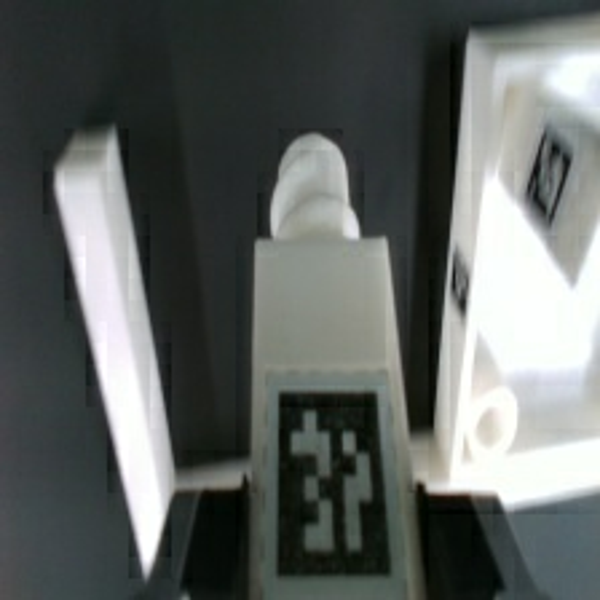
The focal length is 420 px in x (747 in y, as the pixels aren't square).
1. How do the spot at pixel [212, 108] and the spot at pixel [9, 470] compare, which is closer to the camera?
the spot at pixel [212, 108]
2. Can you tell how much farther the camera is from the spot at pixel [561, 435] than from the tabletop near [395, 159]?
0.051 m
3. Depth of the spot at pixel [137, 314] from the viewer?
0.242 m
